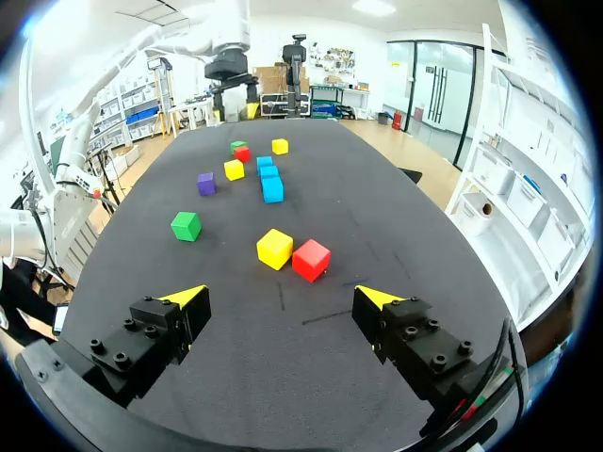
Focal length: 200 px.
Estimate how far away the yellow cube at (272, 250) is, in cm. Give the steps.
Real size ~ 4.2 cm
Edges: (265, 264), (283, 233)
Size in pixels = sqrt((283 - 265)**2 + (264 - 233)**2) = 36 px
Distance = focal length * real size / size in pixels = 200 * 4.2 / 36 = 23.3 cm
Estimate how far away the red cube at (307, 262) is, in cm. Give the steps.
Real size ~ 4.1 cm
Edges: (299, 274), (321, 244)
Size in pixels = sqrt((321 - 299)**2 + (274 - 244)**2) = 37 px
Distance = focal length * real size / size in pixels = 200 * 4.1 / 37 = 22.2 cm
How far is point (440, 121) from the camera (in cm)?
275.5
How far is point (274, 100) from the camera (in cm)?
341.1
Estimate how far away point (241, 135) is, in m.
0.617
